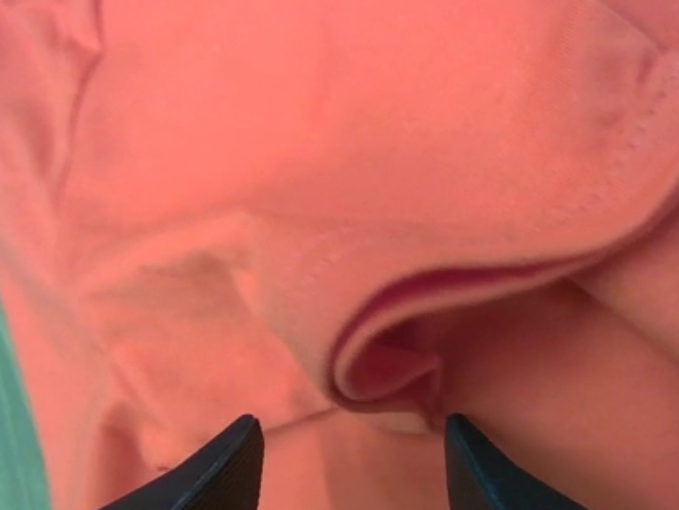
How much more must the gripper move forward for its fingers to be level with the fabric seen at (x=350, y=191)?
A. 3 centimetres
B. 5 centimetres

B. 5 centimetres

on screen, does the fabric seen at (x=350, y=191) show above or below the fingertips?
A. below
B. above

B. above

